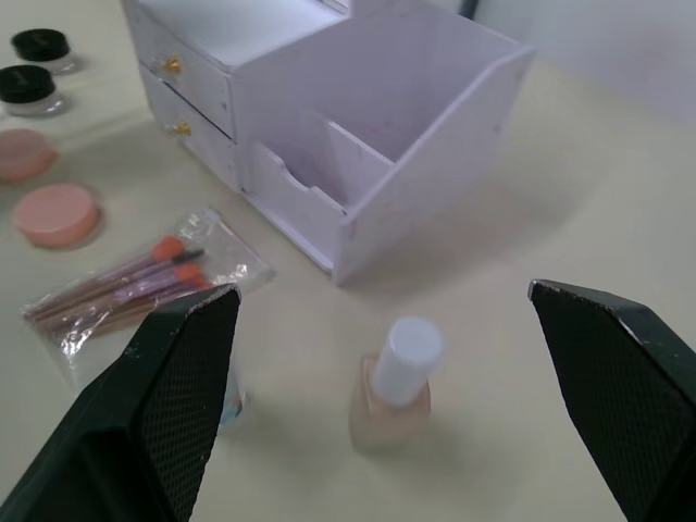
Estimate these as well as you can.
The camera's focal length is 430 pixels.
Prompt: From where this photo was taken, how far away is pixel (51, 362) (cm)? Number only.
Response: 26.5

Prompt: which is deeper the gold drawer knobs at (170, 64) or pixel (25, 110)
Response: pixel (25, 110)

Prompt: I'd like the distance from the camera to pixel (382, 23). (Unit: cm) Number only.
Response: 34.5

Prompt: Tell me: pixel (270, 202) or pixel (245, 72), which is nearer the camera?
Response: pixel (245, 72)

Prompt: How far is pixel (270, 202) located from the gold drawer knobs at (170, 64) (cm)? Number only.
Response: 13.1

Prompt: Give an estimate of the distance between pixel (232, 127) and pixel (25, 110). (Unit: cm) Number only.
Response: 25.5

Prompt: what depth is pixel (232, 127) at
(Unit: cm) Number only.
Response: 31.1

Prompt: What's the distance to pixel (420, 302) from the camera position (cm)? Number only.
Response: 32.3

